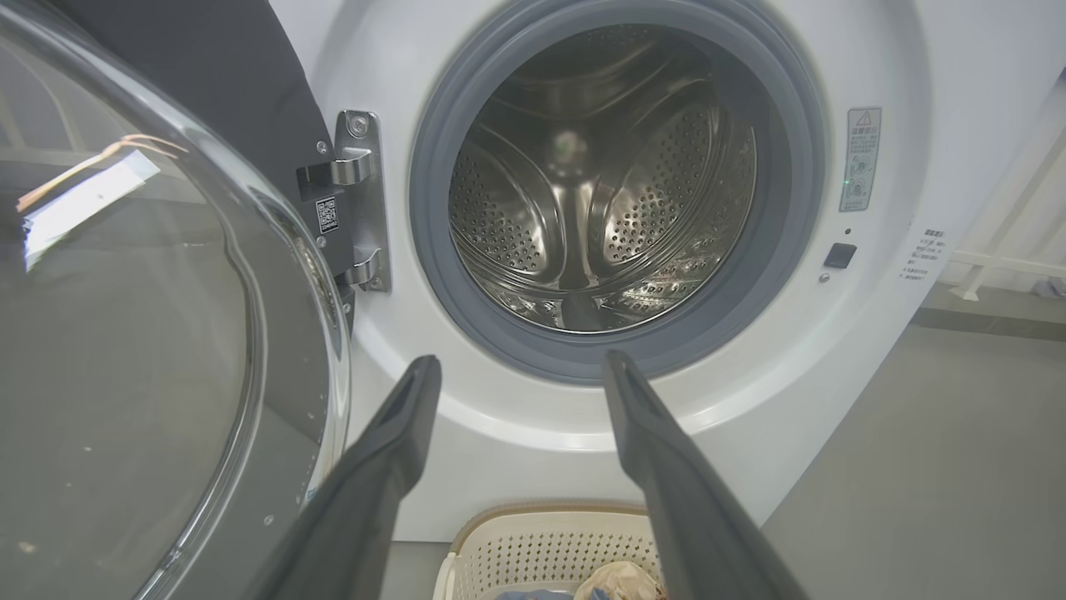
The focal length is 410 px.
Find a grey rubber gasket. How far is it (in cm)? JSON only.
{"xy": [556, 355], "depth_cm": 41.2}
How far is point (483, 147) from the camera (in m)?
0.605
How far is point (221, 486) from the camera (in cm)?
21.8
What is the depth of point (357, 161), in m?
0.276
